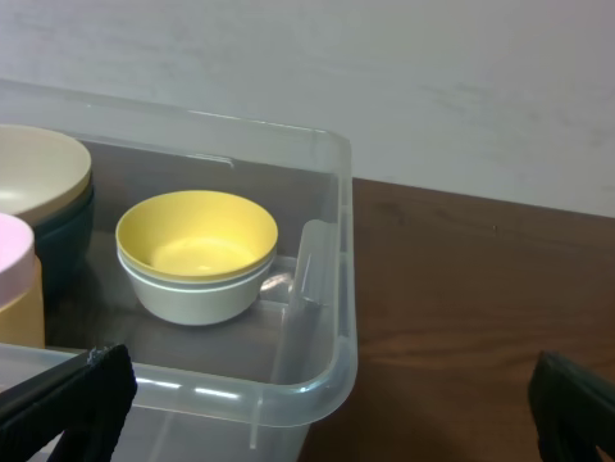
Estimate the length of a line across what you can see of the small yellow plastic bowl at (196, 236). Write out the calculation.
Actual size ≈ 11.5 cm
Edge pixels: (117, 236), (277, 236)
Size in pixels = 277 − 117 = 160 px
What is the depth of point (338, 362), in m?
0.149
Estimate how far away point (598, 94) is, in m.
0.532
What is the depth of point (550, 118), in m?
0.550
